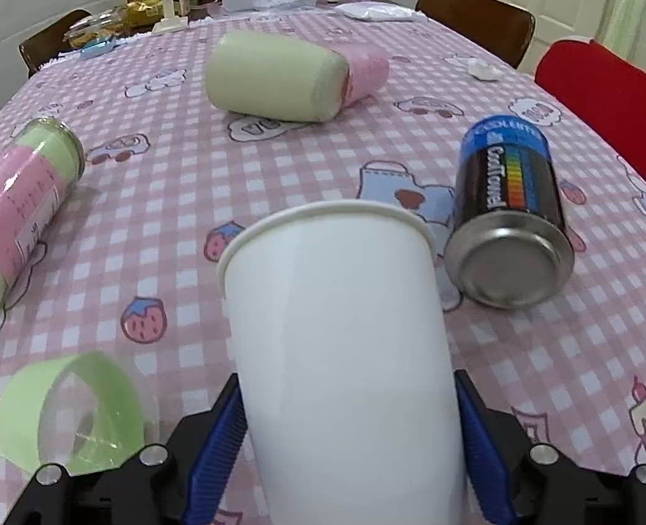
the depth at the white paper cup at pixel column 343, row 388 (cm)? 8.5
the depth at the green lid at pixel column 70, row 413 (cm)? 12.6
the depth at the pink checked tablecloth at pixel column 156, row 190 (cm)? 25.6
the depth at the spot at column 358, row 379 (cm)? 8.5
